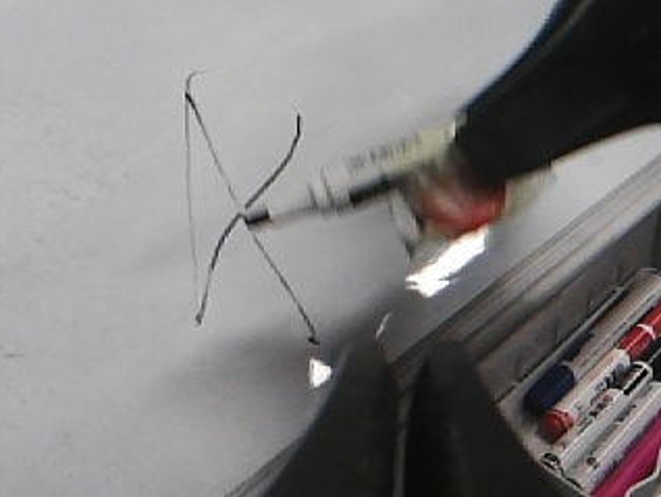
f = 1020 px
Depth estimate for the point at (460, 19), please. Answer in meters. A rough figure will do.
It's roughly 0.44 m from the lens.
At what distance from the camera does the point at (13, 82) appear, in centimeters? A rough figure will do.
Maybe 32 cm.
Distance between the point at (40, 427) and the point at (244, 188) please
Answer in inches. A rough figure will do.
I get 4 in.
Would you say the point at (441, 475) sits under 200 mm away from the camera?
yes
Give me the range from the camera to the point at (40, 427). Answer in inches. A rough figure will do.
The depth is 12 in.
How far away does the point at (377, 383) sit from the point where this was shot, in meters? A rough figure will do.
About 0.10 m from the camera.
